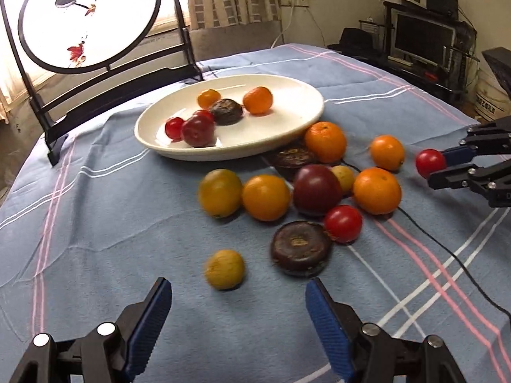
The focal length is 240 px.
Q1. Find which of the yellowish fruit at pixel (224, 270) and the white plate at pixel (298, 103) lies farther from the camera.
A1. Looks like the white plate.

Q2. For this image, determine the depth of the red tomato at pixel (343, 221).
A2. 16 cm.

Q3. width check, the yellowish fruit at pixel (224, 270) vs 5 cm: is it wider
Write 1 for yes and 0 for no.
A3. 0

